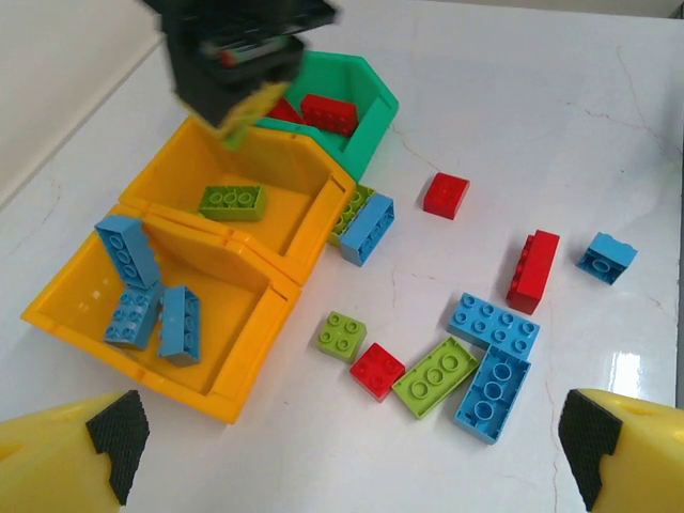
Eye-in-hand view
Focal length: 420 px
Q: Which of the red lego at [446, 192] or the green container at [369, 102] is nearest the gripper's fingertips? Return JSON.
A: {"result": "red lego"}
